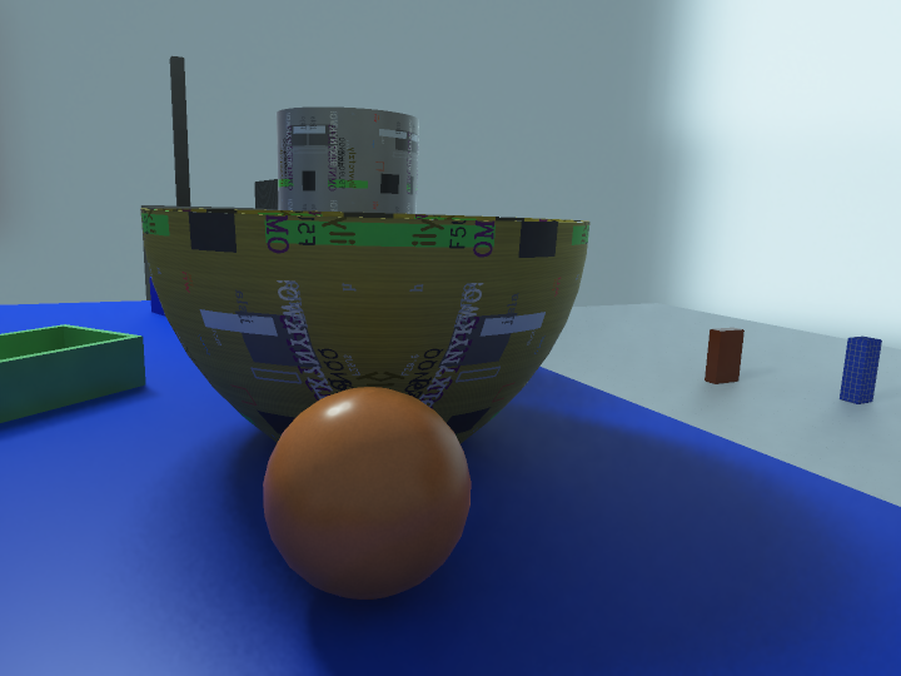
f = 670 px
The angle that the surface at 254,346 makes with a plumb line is 24 deg.
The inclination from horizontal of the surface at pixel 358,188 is 89 deg.
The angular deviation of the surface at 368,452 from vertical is 40 deg.
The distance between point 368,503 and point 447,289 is 87 mm.
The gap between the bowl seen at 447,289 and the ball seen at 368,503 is 27 mm.
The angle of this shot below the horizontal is 11 deg.
